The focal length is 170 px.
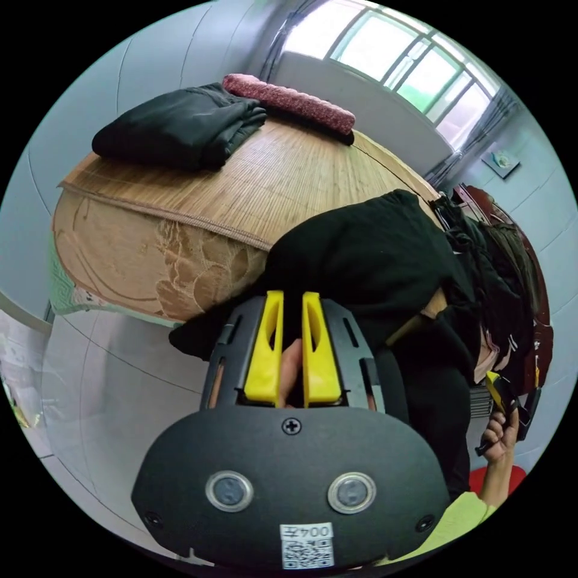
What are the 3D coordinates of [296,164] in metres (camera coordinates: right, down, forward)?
(0.013, -0.279, 0.300)

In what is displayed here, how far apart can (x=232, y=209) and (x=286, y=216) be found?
7.4 centimetres

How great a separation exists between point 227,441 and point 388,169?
1008mm

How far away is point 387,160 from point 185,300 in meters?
1.217

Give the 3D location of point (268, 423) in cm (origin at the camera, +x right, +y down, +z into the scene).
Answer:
(-0.7, 4.2, 4.6)

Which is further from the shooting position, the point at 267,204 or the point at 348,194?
the point at 348,194

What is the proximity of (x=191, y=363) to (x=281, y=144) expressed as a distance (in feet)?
2.647

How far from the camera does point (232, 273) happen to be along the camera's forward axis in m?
0.194

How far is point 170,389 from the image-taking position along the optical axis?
52.0cm

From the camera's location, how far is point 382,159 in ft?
2.200

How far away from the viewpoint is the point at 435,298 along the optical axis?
0.910 feet

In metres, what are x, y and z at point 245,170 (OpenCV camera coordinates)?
(-0.074, -0.208, 0.234)

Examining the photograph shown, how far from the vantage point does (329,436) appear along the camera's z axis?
4.3 cm

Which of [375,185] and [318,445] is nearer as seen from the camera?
[318,445]

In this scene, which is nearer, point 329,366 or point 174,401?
point 329,366

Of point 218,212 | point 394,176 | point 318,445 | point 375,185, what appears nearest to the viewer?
point 318,445

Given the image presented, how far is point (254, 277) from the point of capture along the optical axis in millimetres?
199

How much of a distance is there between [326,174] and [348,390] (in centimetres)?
41.4

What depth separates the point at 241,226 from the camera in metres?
0.184

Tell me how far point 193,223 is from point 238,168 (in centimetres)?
15.0

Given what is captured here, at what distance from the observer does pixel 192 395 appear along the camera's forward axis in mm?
544

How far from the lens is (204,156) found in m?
0.180

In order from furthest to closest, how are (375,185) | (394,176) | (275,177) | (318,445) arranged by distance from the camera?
1. (394,176)
2. (375,185)
3. (275,177)
4. (318,445)
